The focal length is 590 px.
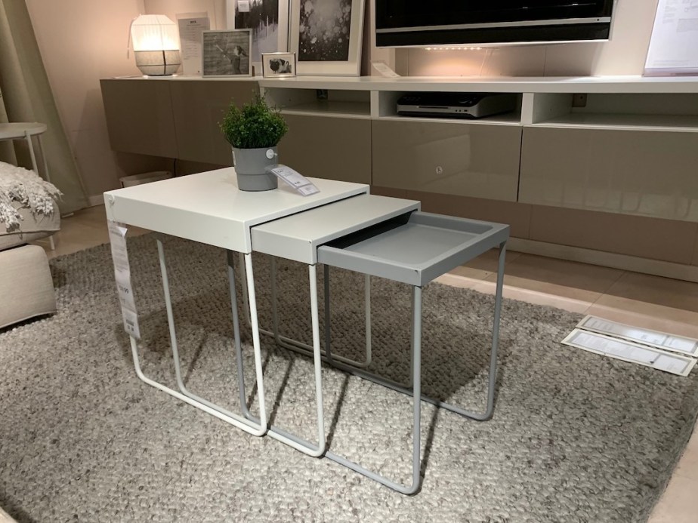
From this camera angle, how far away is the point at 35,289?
2.10 meters

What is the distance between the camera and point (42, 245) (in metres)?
3.04

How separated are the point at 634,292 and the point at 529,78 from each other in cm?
93

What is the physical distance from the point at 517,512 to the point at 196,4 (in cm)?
344

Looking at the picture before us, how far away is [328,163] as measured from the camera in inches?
110

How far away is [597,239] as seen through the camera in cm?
257

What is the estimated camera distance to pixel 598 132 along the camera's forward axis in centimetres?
207

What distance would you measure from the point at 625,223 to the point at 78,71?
10.5 feet

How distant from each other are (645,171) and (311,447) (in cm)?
144

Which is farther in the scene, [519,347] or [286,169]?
[519,347]

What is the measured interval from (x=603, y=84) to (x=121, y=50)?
3.05 metres

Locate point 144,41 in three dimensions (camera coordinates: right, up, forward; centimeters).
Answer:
(-122, 132, 354)

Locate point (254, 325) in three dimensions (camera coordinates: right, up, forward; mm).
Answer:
(-220, -149, 1372)

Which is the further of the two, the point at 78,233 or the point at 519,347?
the point at 78,233

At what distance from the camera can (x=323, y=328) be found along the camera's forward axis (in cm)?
207

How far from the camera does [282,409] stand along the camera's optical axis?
1606mm

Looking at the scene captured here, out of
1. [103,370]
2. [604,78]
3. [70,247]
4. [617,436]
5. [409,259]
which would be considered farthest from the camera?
[70,247]

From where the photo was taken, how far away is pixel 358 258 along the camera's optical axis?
117 centimetres

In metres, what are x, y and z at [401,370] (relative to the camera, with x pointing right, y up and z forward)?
(0.16, -0.33, 1.78)

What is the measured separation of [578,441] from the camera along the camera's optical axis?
1.44 m

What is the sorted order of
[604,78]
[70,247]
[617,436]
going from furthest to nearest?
[70,247] → [604,78] → [617,436]

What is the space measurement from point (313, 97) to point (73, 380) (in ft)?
6.54

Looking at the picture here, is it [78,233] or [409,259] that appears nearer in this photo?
[409,259]
